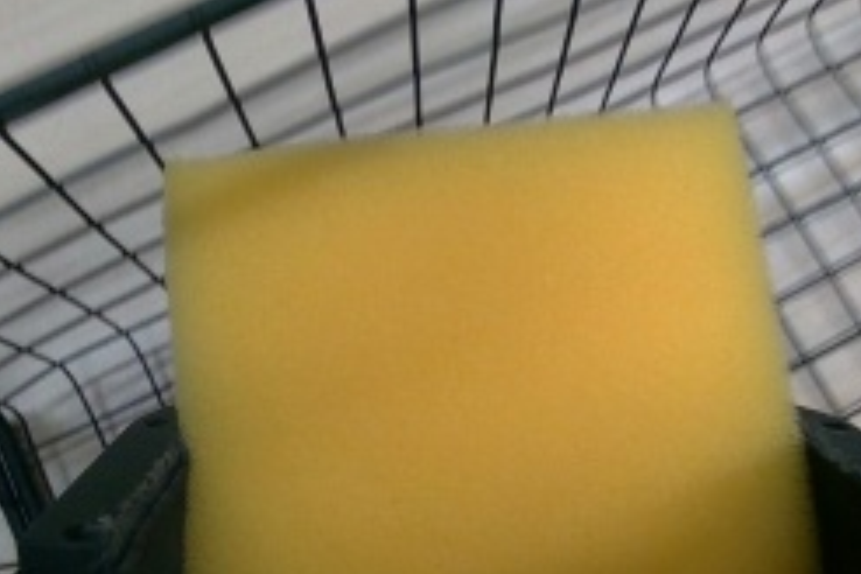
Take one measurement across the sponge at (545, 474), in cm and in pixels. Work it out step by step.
Real size: about 6.8 cm
Opposite edges: (189, 495), (801, 460)
Size in the image = sqrt((801 - 189)^2 + (495 - 460)^2) = 613 px
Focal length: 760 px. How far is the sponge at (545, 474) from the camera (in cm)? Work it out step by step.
Depth = focal length * real size / size in the image = 760 * 6.8 / 613 = 8.4 cm
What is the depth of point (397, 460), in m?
0.084
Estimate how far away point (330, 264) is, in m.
0.087
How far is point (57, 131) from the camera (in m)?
0.166
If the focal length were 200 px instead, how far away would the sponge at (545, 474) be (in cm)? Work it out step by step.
Depth = focal length * real size / size in the image = 200 * 6.8 / 613 = 2.2 cm
